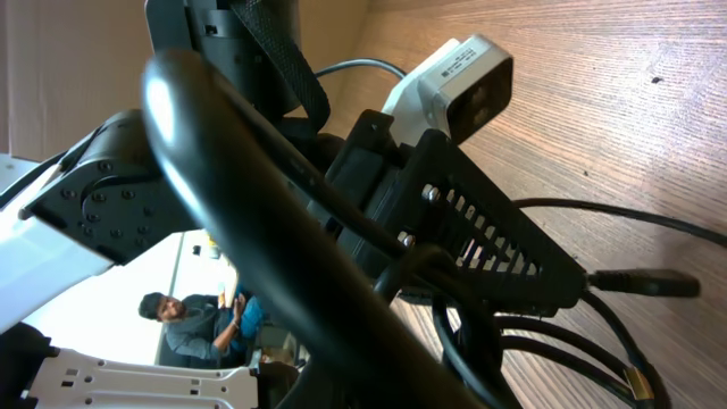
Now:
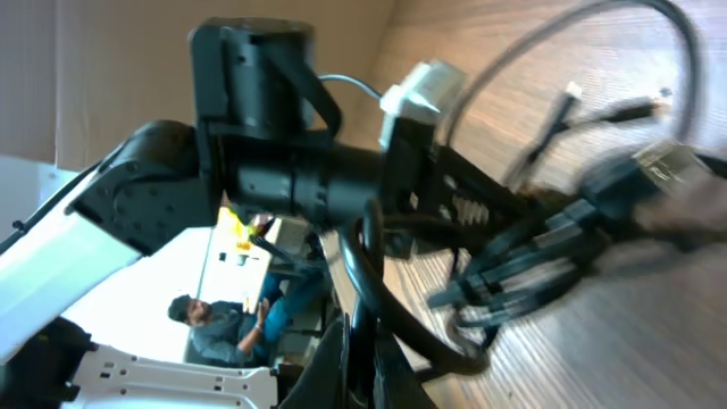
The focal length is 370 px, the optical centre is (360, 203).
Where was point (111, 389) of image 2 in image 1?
[75, 399]
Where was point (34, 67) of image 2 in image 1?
out of view
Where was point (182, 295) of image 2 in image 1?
[153, 293]
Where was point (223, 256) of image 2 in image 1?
[197, 249]
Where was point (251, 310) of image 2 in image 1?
[227, 306]
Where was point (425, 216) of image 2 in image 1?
moved
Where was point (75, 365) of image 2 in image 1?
[33, 372]
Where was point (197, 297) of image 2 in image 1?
[169, 294]
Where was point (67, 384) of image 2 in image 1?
[23, 395]
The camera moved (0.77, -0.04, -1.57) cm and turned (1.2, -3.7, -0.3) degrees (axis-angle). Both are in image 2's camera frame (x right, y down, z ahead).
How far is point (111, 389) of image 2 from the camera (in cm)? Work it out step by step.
Same point in image 1: (75, 399)
Lens distortion: small
Corrected for the turn = (75, 399) rotated by (-1.2, 3.7, 0.3) degrees = (107, 398)
Disparity in y = 398 - 389 = 9 px, too small to triangulate
Depth ≈ 33.7 cm
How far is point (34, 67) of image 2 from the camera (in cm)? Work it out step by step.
Same point in image 1: out of view, so can't triangulate
Depth ≈ 70.2 cm
